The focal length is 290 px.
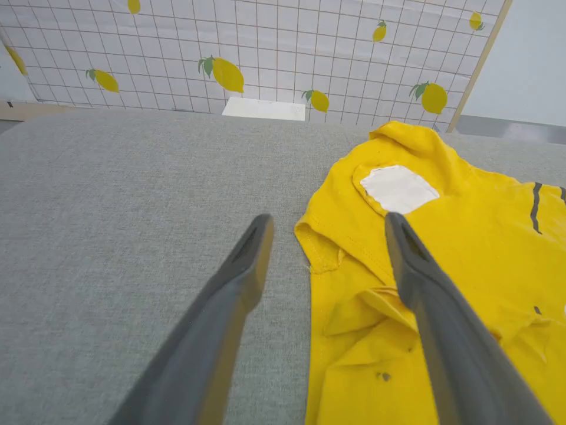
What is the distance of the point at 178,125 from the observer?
0.332m

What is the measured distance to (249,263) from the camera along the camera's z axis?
8.4cm

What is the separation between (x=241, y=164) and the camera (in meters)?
0.274

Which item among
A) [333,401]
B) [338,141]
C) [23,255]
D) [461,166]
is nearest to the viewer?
[333,401]

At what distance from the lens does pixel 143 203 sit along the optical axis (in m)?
0.238

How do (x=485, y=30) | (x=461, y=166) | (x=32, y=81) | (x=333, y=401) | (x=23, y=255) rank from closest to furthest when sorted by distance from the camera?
(x=333, y=401) < (x=23, y=255) < (x=461, y=166) < (x=485, y=30) < (x=32, y=81)

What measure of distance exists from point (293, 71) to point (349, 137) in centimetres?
52.9

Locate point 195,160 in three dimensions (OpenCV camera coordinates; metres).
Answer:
(-0.081, -0.049, 0.277)

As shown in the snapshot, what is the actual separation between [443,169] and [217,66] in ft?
2.304

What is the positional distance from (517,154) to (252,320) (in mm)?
366

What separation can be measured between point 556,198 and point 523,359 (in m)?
0.182

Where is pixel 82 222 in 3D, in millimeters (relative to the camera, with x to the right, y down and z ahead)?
(-147, 7, 226)

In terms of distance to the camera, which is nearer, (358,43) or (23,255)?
(23,255)

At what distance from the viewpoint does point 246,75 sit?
78.1 centimetres

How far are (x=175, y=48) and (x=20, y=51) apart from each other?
419 millimetres

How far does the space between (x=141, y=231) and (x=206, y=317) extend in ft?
0.564

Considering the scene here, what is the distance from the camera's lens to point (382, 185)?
0.250 meters

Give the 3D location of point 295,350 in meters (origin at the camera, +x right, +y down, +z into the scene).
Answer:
(0.007, 0.077, 0.161)

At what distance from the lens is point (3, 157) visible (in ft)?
0.966

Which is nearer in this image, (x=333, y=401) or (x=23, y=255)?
(x=333, y=401)

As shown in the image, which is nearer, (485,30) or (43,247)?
(43,247)

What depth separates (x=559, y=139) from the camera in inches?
39.80

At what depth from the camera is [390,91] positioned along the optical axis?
0.774 m
